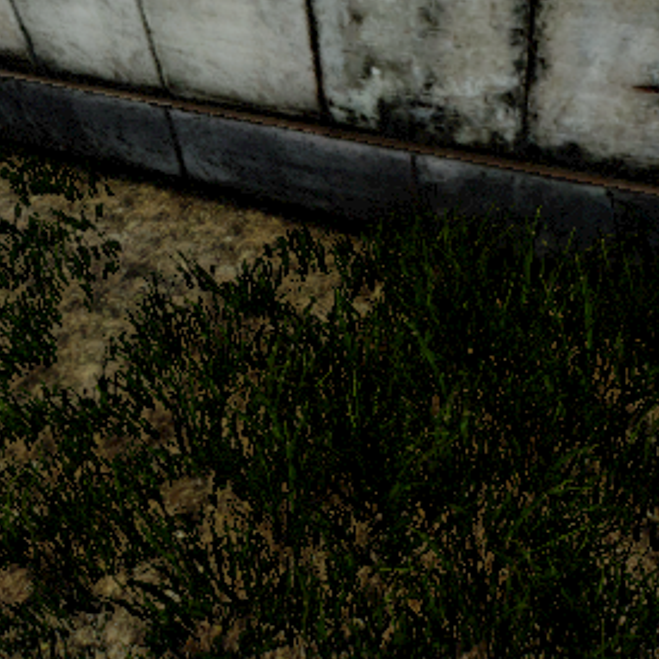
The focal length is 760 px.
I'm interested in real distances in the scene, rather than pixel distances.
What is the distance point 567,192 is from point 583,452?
1.54 m

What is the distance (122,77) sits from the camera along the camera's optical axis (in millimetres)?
5182

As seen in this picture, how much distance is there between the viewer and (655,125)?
369cm

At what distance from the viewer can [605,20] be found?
3.43 m

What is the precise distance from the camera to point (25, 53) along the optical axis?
5.48 meters

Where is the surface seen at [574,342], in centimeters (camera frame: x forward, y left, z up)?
(390, -123, -5)

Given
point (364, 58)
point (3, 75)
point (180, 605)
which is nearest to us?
point (180, 605)

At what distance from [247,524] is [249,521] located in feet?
0.33

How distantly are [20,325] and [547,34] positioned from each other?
3.25m

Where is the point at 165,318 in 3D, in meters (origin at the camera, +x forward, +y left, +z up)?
(4.33, 0.93, 0.08)

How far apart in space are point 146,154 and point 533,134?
9.58 ft

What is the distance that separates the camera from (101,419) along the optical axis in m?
4.23

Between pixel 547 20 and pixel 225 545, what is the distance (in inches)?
114

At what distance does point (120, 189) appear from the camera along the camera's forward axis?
5.91m

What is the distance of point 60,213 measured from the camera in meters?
5.60

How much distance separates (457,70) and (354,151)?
0.90m

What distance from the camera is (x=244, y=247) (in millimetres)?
5261

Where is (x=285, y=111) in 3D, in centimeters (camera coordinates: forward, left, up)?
(472, 28, 139)

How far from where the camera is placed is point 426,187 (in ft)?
15.0

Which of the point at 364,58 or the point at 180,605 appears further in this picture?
the point at 364,58

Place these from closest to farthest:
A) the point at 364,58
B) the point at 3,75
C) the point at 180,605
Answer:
the point at 180,605 < the point at 364,58 < the point at 3,75
